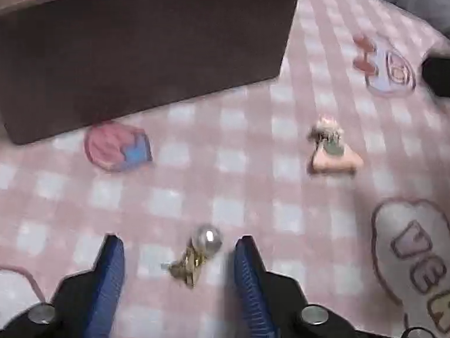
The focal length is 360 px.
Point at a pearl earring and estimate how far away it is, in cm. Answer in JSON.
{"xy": [197, 256], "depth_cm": 12.5}
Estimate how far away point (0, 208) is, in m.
0.133
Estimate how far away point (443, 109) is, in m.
0.181
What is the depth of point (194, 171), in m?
0.148
